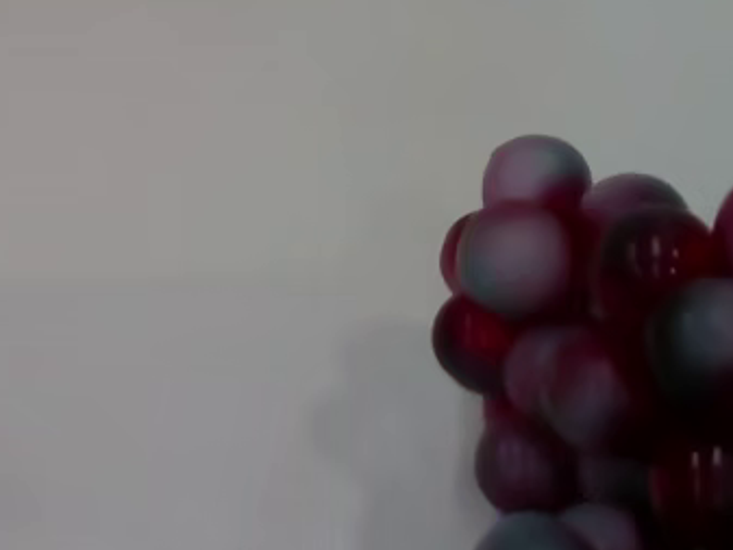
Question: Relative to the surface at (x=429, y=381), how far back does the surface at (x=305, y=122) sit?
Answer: Estimated 5.9 cm.

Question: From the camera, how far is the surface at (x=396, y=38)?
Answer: Close to 36.1 cm.

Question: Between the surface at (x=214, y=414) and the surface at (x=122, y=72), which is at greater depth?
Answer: The surface at (x=122, y=72), I'd say.

